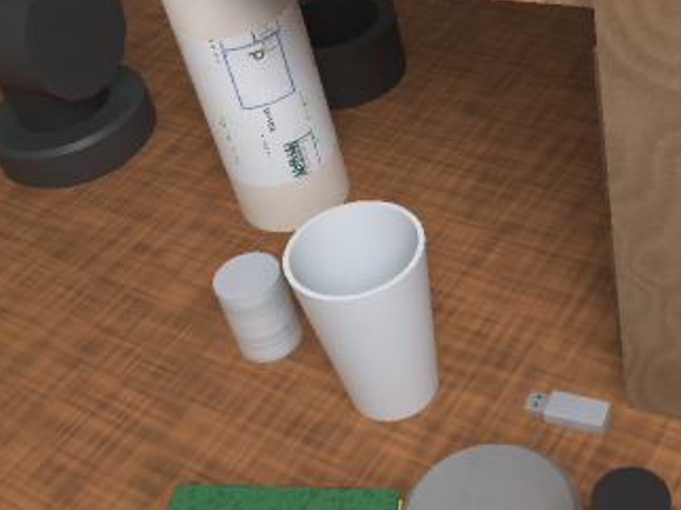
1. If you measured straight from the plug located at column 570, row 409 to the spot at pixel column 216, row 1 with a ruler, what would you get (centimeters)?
29.6 centimetres
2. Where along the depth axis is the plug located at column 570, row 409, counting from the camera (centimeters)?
55.9 centimetres
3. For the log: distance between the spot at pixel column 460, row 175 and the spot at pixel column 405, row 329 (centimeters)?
21.5 centimetres
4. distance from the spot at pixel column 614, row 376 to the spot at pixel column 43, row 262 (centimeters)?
39.8 centimetres
